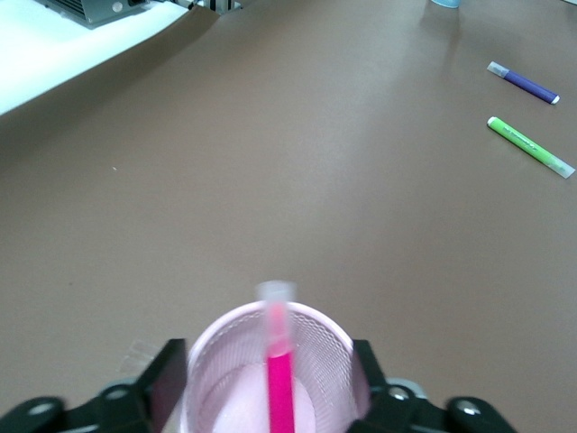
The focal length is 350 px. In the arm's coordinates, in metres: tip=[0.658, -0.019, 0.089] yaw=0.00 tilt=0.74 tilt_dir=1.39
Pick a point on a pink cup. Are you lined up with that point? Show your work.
Pink cup: at (320, 339)
Going straight down, the gripper lands at: (267, 358)
Error right in the image ≈ 0.030 m
Error up in the image ≈ 0.015 m
Image right, in the arm's axes = (cos(yaw), sin(yaw)) = (cos(0.00), sin(0.00)) = (1.000, 0.000)
Image up, in the arm's axes = (-sin(yaw), cos(yaw)) = (0.000, 1.000)
Move = error right · image right + error up · image up = 0.030 · (1.000, 0.000) + 0.015 · (0.000, 1.000) = (0.030, 0.015) m
Target = tip + move = (0.658, -0.019) + (0.030, 0.015) = (0.688, -0.004) m
Distance to move = √(0.030² + 0.015²) = 0.034 m
Lined up (within 0.02 m)? 0.034 ≥ 0.02, so no
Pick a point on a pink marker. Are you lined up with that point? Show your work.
Pink marker: at (281, 383)
Going straight down, the gripper lands at: (267, 358)
Error right in the image ≈ 0.008 m
Error up in the image ≈ -0.010 m
Image right, in the arm's axes = (cos(yaw), sin(yaw)) = (cos(0.00), sin(0.00)) = (1.000, 0.000)
Image up, in the arm's axes = (-sin(yaw), cos(yaw)) = (0.000, 1.000)
Move = error right · image right + error up · image up = 0.008 · (1.000, 0.000) + (-0.010) · (0.000, 1.000) = (0.008, -0.010) m
Target = tip + move = (0.658, -0.019) + (0.008, -0.010) = (0.666, -0.029) m
Distance to move = √(0.008² + (-0.010)²) = 0.013 m
Lined up (within 0.02 m)? 0.013 < 0.02, so yes
